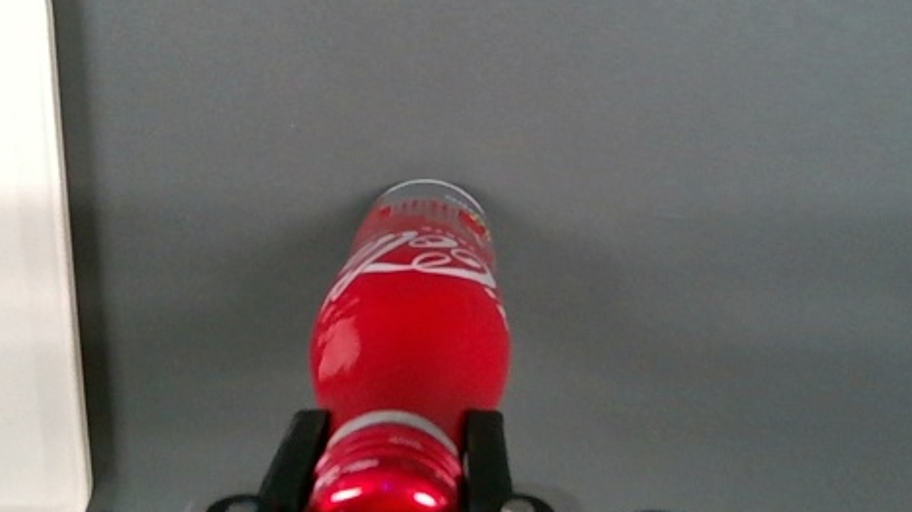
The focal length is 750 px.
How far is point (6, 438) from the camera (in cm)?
31.5
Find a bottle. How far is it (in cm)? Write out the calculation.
Pixel: (411, 322)
Edge pixels: (318, 399), (499, 404)
Apparent size = sqrt((499 - 318)**2 + (404 - 399)**2) = 181 px
Real size ~ 4.1 cm
Depth = focal length * real size / apparent size = 750 * 4.1 / 181 = 17.0 cm
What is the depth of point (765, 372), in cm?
32.2
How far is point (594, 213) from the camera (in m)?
0.31
